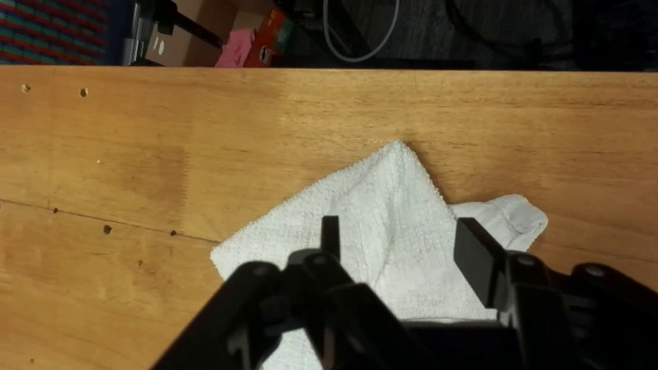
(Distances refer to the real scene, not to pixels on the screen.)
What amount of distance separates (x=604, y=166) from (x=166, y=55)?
4.461 feet

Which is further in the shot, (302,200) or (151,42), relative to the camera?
(151,42)

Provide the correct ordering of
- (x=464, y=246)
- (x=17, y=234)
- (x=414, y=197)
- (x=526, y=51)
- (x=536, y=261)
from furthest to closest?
1. (x=526, y=51)
2. (x=17, y=234)
3. (x=414, y=197)
4. (x=464, y=246)
5. (x=536, y=261)

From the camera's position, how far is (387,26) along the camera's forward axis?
1.228 meters

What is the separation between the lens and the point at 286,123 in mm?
293

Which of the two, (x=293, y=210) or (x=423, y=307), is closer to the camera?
(x=423, y=307)

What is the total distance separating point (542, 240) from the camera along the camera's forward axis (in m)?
0.237

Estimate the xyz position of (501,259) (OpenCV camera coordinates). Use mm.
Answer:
(58, 25, 128)

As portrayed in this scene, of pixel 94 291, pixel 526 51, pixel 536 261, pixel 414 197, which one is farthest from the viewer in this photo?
pixel 526 51

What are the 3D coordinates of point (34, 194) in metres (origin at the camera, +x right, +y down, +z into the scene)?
(-0.302, 0.007, 0.386)

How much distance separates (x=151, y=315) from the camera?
338 mm

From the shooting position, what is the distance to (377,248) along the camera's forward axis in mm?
247

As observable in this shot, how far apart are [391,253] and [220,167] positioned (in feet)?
0.520

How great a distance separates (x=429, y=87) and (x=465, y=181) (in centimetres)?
6.9

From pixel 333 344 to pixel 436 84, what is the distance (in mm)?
204

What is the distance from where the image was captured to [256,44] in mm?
1223

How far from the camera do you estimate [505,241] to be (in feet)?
0.758

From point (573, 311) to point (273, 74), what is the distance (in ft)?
0.822

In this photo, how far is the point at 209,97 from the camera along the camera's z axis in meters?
0.315

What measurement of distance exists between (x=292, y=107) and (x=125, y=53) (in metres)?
1.671

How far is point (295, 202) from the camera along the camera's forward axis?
27.8 centimetres

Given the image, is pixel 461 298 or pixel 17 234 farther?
pixel 17 234

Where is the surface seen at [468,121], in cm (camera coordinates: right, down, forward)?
(9.1, -4.4, 25.0)
